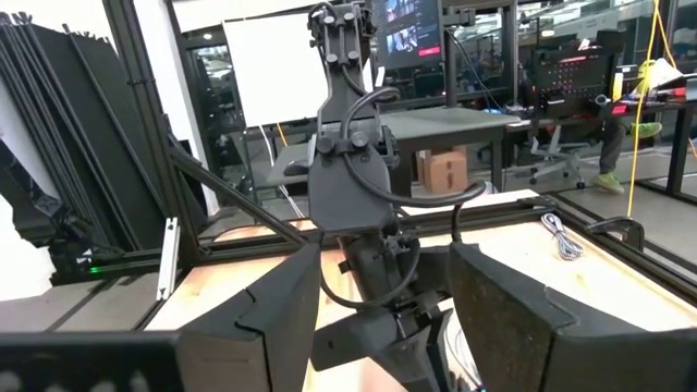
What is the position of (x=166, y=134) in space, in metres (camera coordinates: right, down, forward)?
(-0.345, -0.112, 0.638)

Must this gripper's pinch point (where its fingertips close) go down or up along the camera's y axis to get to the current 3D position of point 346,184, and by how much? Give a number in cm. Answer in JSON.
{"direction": "up", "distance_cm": 2.6}

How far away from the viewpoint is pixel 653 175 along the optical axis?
10.498 ft

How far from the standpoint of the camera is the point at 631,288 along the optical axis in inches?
18.66

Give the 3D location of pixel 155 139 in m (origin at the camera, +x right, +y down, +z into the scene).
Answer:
(-0.363, -0.102, 0.634)

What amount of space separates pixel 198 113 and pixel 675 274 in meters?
3.76

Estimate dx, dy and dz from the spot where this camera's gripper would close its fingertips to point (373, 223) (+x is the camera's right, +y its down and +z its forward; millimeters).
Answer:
(1, -1, 118)

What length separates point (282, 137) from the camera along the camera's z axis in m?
3.45

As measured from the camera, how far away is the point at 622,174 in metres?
3.05

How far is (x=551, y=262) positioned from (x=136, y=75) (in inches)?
29.96

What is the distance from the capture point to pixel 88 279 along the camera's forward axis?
2.357 ft

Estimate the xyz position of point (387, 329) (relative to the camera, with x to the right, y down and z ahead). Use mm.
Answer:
(22, 91, 240)

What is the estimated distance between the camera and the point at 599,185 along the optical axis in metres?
3.03

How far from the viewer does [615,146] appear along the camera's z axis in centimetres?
273.7

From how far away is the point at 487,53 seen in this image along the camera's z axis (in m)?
3.47

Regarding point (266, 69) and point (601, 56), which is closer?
point (601, 56)

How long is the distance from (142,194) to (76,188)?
18.06 inches

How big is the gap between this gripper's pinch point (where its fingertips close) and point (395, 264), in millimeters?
154

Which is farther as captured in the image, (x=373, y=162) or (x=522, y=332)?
(x=373, y=162)

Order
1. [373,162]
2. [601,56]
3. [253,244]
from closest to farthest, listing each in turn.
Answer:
[373,162]
[253,244]
[601,56]

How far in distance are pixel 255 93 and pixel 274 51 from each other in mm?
422

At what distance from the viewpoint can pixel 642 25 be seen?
3437 millimetres

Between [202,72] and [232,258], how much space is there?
331.2 centimetres

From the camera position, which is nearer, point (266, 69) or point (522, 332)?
point (522, 332)

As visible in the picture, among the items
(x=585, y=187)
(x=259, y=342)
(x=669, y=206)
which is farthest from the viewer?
(x=585, y=187)

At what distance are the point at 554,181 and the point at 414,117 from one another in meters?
2.37

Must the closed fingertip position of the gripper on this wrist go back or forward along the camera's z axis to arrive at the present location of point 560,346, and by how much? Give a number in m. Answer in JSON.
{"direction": "back", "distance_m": 0.053}
